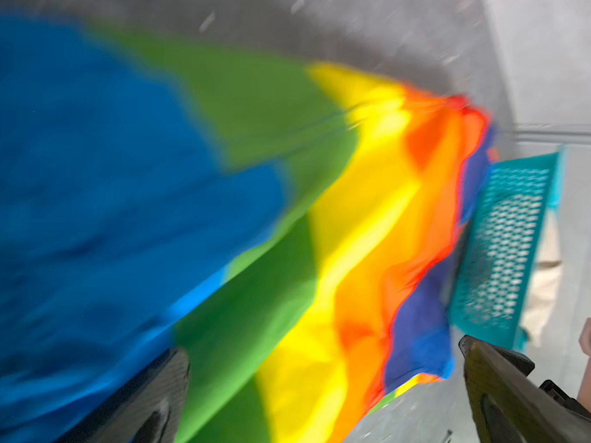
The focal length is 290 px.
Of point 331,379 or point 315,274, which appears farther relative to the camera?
point 331,379

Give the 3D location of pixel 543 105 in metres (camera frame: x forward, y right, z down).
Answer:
(0.535, 0.526, -0.230)

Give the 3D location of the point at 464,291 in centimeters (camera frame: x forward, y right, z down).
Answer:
(45.4, 28.3, 10.9)

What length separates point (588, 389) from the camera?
0.790ft

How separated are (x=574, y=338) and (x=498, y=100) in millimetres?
511

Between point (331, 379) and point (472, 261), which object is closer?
point (331, 379)

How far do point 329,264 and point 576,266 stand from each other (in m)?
0.748

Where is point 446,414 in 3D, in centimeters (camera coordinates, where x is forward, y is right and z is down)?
(62.8, 34.2, 40.2)

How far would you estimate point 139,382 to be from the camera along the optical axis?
8.3 centimetres

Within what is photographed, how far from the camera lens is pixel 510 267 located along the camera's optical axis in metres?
0.405

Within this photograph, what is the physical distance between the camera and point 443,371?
1.279 ft

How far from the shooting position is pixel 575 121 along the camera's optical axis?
553 mm

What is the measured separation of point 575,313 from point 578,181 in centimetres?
27.7

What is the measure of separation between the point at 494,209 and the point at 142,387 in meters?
0.527

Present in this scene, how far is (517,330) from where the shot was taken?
1.236 feet

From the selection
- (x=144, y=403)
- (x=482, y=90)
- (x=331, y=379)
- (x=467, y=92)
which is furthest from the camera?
(x=482, y=90)

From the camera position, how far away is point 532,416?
0.200ft

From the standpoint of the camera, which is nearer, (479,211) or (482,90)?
(482,90)

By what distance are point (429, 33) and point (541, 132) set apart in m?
0.592

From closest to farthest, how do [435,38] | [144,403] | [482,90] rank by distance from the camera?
[144,403] → [435,38] → [482,90]

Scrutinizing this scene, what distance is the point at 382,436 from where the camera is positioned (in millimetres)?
377

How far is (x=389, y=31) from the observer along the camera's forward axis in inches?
8.46

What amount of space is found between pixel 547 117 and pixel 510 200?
0.320m
